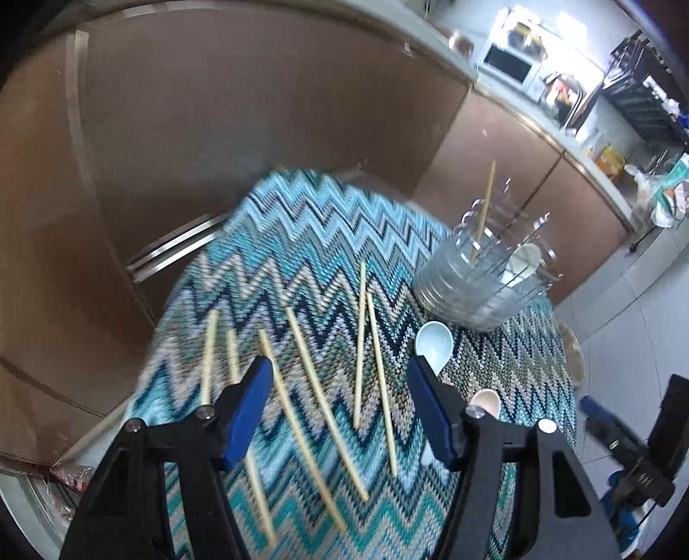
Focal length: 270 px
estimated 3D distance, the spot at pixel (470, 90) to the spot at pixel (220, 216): 1042 millimeters.
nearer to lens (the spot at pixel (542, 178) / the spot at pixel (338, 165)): The spot at pixel (338, 165).
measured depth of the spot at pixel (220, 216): 363 millimeters.
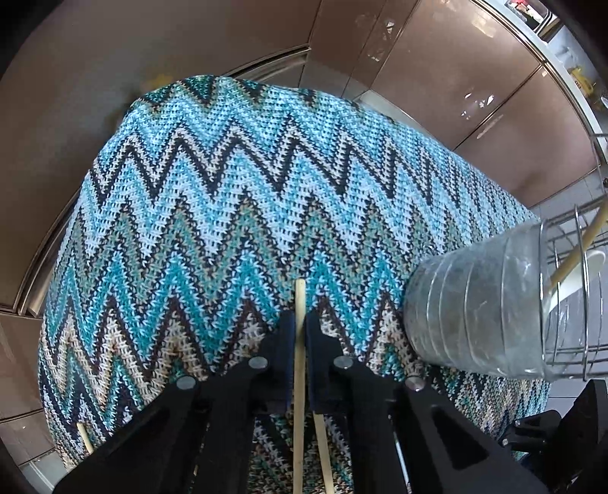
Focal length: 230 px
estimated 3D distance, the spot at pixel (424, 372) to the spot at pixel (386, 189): 123 millimeters.
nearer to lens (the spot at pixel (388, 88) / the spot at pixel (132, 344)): The spot at pixel (132, 344).
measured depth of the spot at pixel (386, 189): 143 millimeters.
